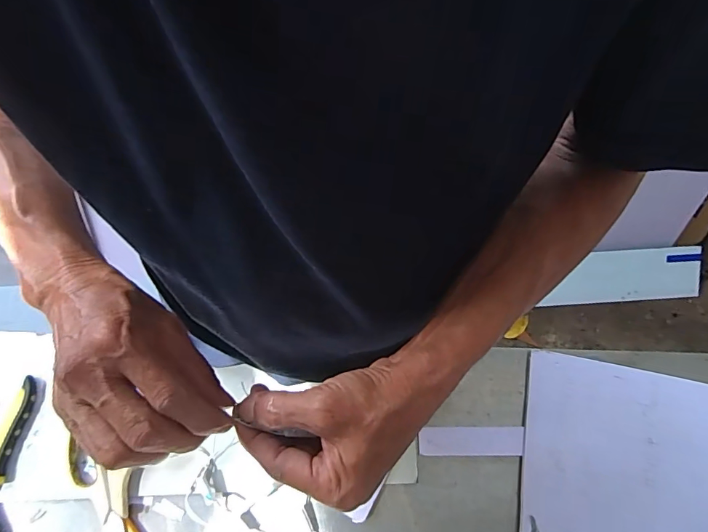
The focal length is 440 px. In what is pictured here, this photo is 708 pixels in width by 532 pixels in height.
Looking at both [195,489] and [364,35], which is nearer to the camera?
[364,35]

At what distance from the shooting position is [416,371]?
0.856 feet

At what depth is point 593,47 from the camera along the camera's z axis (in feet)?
0.704

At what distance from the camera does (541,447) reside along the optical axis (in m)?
0.434

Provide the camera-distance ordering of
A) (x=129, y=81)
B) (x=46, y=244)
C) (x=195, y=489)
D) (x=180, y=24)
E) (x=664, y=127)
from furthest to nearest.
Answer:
(x=195, y=489), (x=46, y=244), (x=664, y=127), (x=129, y=81), (x=180, y=24)

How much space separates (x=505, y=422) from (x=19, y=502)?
48.6 cm

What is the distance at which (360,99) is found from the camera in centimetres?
20.1

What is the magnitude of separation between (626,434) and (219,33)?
0.493 m

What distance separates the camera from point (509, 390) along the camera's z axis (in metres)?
0.462

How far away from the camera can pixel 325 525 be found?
406 mm

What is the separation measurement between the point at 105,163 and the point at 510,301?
0.255 meters

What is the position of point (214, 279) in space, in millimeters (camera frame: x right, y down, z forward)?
(-90, 10, 287)

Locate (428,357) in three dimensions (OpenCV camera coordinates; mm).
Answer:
(47, 57, 267)

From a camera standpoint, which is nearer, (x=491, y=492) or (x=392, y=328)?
(x=392, y=328)

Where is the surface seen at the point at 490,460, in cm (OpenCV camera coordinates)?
(14.1, 20.1, 43.4)

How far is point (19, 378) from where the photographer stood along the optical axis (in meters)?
0.459

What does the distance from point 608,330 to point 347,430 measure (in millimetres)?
1290

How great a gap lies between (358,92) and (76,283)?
0.209 metres

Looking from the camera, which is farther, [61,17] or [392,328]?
[392,328]

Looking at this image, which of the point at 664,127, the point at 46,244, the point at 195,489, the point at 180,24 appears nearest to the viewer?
the point at 180,24

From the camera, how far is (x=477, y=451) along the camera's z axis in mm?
437

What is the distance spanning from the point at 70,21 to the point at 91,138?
0.065 m

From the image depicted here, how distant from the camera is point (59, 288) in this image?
0.922 ft
